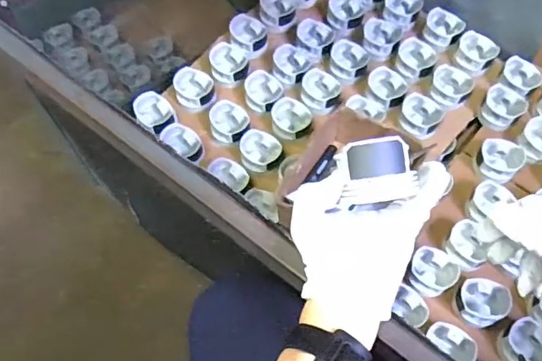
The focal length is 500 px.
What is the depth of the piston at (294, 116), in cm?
93.3
